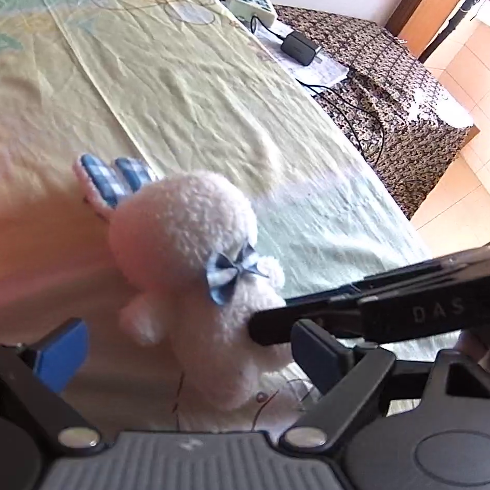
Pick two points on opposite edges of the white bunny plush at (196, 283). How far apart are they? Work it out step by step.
Actual span ≈ 12.2 cm
Endpoints: (166, 178), (234, 409)
Span in the image = √((234 - 166)² + (409 - 178)²) = 241 px
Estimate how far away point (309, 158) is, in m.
0.337
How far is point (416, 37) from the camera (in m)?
1.123
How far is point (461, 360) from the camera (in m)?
0.076
